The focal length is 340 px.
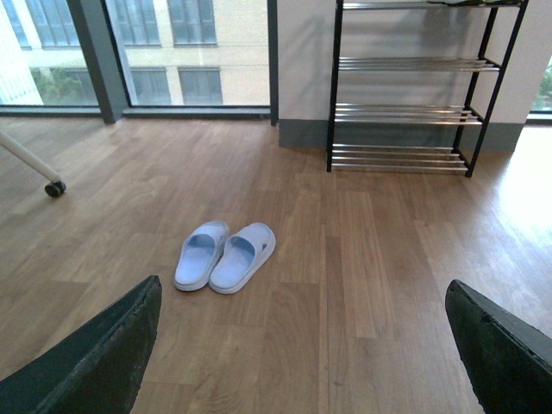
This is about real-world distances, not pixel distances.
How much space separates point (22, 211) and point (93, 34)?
966 millimetres

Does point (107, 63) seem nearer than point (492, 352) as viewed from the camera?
No

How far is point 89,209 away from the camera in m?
1.063

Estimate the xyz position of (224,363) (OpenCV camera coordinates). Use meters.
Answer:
(-0.094, 0.279, 0.627)

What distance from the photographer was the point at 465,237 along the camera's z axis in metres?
0.911

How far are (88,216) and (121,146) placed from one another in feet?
1.824

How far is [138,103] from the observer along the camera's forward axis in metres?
1.859

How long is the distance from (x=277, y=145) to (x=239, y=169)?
0.257 meters

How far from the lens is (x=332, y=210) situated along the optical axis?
1.038 meters

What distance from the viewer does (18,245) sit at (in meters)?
0.920

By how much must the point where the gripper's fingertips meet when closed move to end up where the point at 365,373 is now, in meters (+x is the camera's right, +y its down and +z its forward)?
(0.150, 0.264, 0.504)

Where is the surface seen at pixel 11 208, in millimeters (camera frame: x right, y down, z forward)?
(-830, -9, 1066)

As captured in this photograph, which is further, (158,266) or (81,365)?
(158,266)

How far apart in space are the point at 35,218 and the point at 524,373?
4.026 ft

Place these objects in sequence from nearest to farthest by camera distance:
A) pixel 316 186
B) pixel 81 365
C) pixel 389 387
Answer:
1. pixel 81 365
2. pixel 389 387
3. pixel 316 186

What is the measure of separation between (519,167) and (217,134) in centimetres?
121.9

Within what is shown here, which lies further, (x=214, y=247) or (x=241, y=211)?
(x=241, y=211)

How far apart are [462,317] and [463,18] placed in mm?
1254

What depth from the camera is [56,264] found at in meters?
0.857

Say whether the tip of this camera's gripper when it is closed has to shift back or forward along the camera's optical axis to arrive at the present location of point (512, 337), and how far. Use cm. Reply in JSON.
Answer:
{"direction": "back", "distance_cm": 2.7}

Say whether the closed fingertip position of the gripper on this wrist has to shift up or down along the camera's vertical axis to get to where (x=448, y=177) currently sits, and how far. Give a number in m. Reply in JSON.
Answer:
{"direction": "up", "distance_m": 0.143}

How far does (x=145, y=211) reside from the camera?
104.7cm

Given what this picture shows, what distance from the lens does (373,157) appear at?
1304mm

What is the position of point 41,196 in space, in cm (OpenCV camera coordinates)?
(-77.8, -5.0, 113.0)

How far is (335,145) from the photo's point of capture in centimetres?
134.1

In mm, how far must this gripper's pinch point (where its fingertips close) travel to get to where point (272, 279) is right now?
709

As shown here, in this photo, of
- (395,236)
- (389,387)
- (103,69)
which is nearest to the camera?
(389,387)
